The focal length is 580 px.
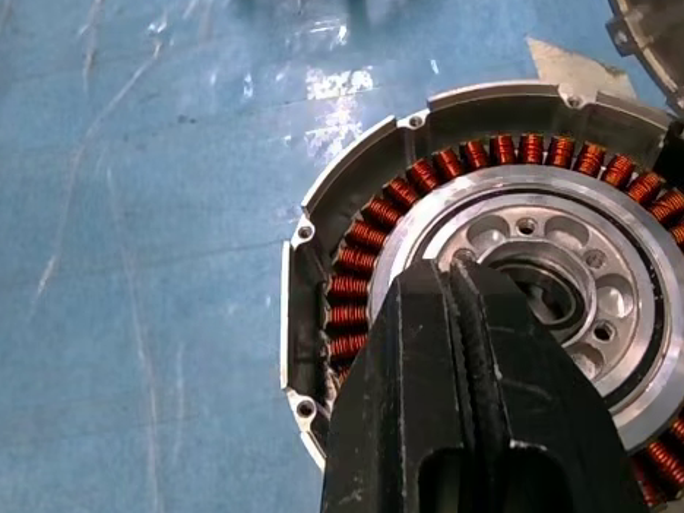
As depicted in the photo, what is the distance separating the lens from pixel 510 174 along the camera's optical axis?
0.120 metres

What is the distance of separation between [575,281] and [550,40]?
93 mm

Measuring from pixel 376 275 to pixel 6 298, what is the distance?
0.342 feet

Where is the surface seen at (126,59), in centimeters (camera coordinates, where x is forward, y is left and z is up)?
(19.2, 7.1, 6.5)

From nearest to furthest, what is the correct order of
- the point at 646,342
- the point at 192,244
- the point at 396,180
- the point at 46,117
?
the point at 646,342 → the point at 396,180 → the point at 192,244 → the point at 46,117

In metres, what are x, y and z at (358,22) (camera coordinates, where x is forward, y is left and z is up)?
(0.183, -0.005, 0.075)

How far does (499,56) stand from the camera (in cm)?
16.8

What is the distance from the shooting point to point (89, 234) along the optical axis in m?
0.163

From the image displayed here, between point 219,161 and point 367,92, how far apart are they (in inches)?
1.87

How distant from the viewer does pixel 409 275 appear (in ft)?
0.306

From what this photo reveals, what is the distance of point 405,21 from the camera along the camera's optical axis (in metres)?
0.180

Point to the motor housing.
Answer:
(550, 319)

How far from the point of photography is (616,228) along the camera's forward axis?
4.37 inches

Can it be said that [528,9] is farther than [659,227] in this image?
Yes

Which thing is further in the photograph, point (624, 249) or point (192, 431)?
point (192, 431)

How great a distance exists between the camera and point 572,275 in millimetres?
109

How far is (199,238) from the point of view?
156 mm

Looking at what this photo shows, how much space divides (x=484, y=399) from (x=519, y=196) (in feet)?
0.209
